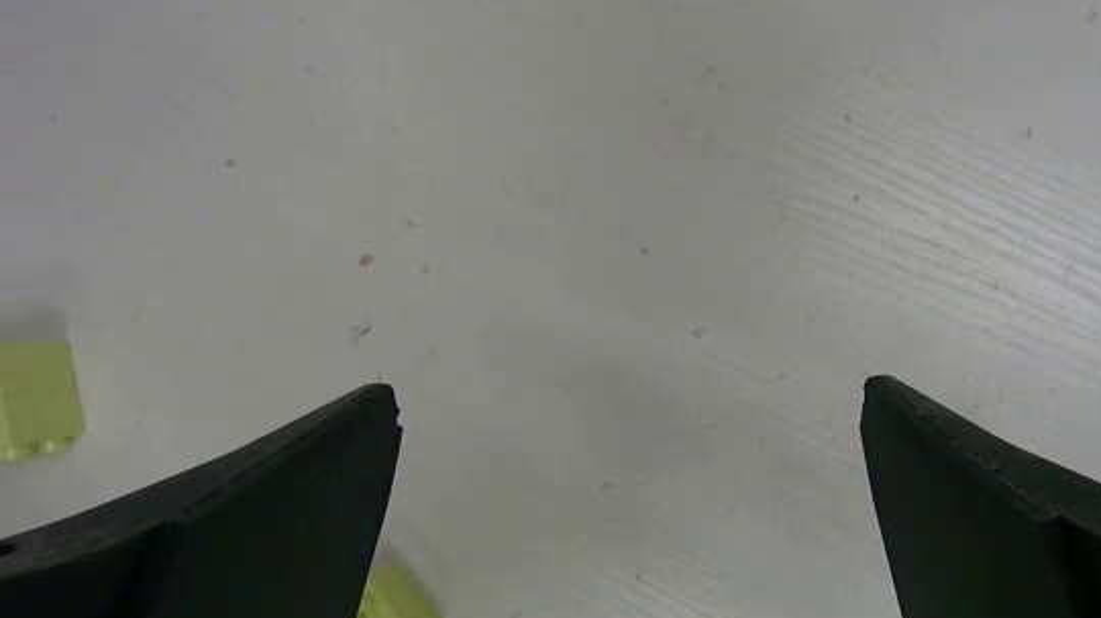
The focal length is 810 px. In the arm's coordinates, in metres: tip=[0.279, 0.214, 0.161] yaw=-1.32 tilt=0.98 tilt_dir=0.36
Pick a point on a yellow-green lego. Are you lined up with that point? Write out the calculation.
Yellow-green lego: at (43, 421)
Going straight down, the gripper lands at: (706, 387)
Gap right in the image: about -0.255 m
Gap up in the image: about -0.012 m
Image right, in the arm's axes = (cos(yaw), sin(yaw)) = (cos(-1.32), sin(-1.32)) = (0.248, -0.969)
Image up, in the arm's axes = (-sin(yaw), cos(yaw)) = (0.969, 0.248)
Move = gap right * image right + gap up * image up = -0.255 * (0.248, -0.969) + (-0.012) * (0.969, 0.248) = (-0.075, 0.244) m
New position = tip + move = (0.279, 0.214) + (-0.075, 0.244) = (0.204, 0.458) m
Length of the move = sqrt((-0.075)^2 + 0.244^2) = 0.255 m
Lined up (within 0.02 m)? 0.255 >= 0.02, so no
